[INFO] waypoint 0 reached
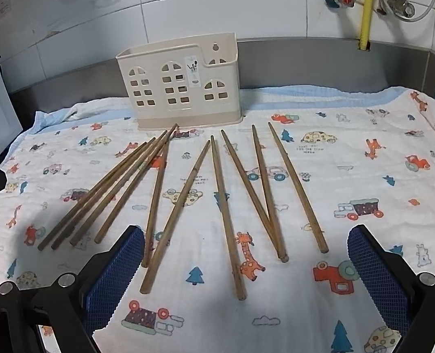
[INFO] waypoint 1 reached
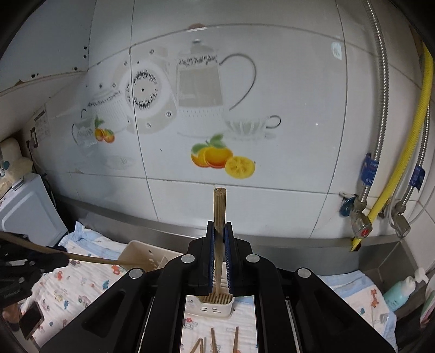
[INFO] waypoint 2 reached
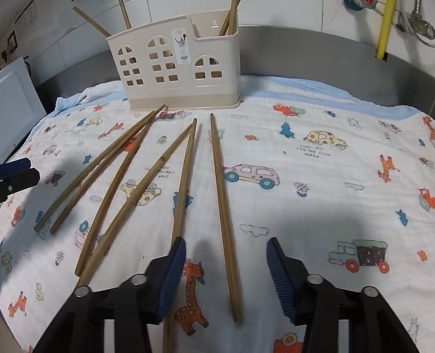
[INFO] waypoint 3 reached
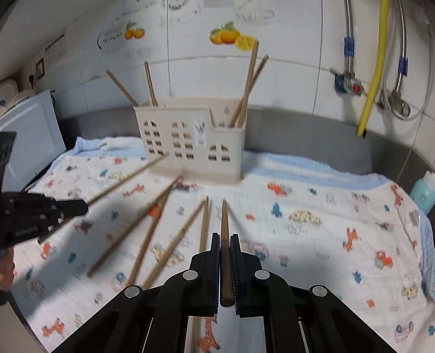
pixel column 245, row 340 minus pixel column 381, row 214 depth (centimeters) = -12.3
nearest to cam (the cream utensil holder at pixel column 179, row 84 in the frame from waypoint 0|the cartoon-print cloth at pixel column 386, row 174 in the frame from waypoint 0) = cartoon-print cloth
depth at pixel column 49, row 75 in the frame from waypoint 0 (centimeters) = 52.2
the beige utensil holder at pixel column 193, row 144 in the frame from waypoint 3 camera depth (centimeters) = 30.4
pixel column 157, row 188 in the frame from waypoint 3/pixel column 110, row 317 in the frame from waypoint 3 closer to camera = pixel column 110, row 317 in the frame from waypoint 3
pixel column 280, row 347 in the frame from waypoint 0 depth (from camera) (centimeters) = 15.8
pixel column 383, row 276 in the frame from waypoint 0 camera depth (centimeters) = 7.0
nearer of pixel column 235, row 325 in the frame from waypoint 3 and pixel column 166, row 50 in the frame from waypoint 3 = pixel column 235, row 325 in the frame from waypoint 3
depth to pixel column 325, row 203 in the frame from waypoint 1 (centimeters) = 25.0
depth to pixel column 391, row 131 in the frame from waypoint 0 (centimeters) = 33.3
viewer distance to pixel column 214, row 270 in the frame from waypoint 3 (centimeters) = 7.9
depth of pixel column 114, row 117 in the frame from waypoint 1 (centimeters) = 25.0
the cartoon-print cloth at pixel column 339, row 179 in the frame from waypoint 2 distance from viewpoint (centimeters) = 16.9
